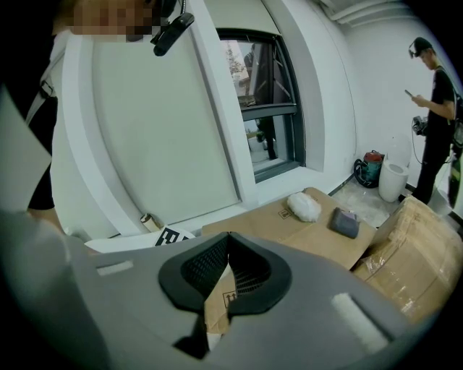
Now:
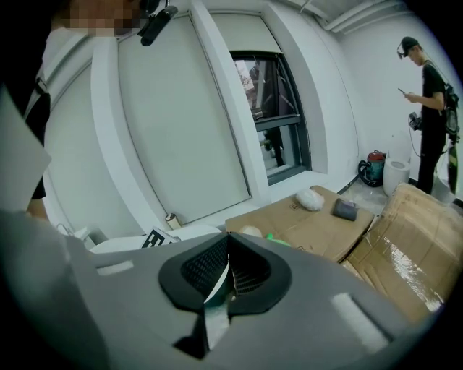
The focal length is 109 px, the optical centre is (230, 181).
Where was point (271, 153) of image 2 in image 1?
[263, 145]
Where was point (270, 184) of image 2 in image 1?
[258, 181]
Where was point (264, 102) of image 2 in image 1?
[257, 89]
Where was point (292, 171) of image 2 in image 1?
[284, 167]
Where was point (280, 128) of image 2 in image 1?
[273, 118]
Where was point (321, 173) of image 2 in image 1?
[316, 170]
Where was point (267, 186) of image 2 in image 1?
[254, 185]
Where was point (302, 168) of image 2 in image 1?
[296, 164]
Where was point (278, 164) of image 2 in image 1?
[270, 157]
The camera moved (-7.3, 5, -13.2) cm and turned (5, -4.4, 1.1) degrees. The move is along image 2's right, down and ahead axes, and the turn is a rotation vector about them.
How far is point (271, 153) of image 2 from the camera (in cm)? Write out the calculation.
In image 1: (263, 145)
Lens distortion: small
Corrected for the turn = (263, 145) rotated by (-5, 4.4, -1.1) degrees = (271, 154)
Shift in y = 154 - 153 = 1 px, too small to triangulate
Estimated depth ≈ 137.1 cm
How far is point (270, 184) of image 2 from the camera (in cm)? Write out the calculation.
In image 1: (258, 181)
Lens distortion: small
Corrected for the turn = (258, 181) rotated by (-5, 4.4, -1.1) degrees = (267, 190)
Shift in y = 190 - 184 = 6 px, too small to triangulate
Estimated depth ≈ 118.4 cm
